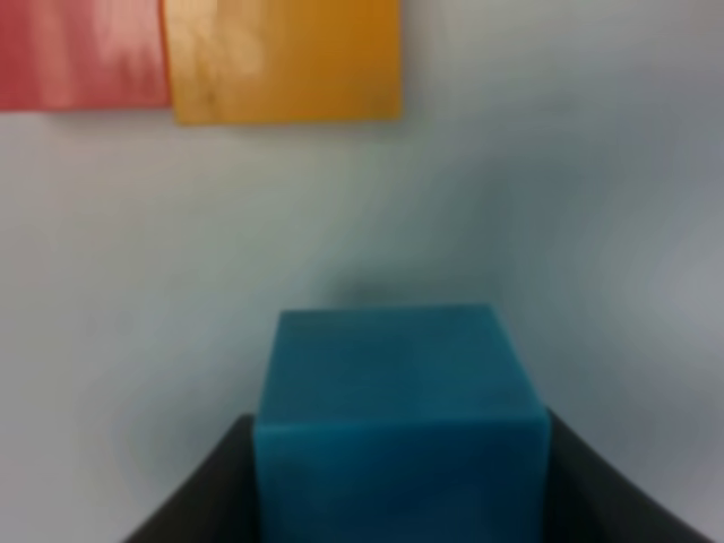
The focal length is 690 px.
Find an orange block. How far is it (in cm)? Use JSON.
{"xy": [250, 61], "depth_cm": 12.9}
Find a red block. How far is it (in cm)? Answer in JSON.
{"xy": [71, 53], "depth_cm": 12.7}
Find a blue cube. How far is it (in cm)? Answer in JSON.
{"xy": [403, 429], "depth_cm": 9.5}
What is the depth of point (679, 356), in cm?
18.2
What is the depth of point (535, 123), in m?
0.17
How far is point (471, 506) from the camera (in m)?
0.10
